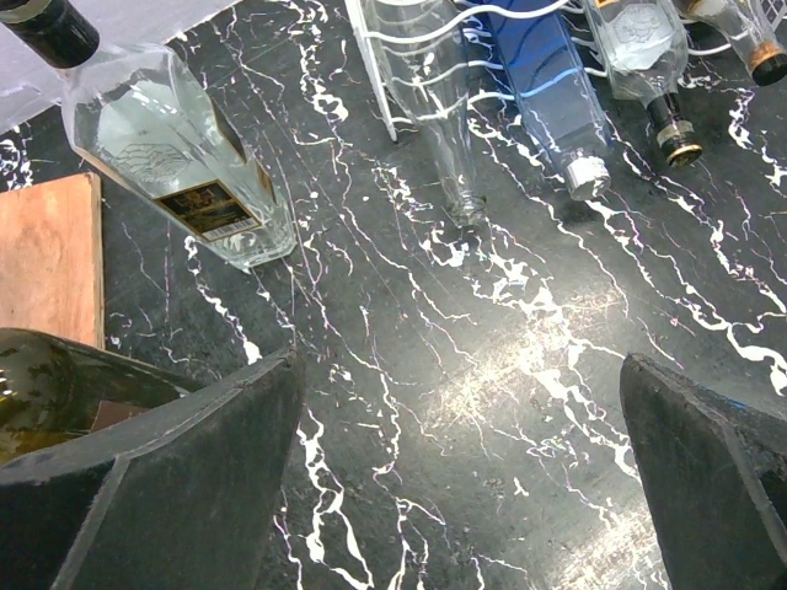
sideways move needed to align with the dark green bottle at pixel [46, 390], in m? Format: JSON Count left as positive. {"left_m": 0.203}
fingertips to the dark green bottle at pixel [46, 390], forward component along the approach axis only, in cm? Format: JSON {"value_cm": 4.7}
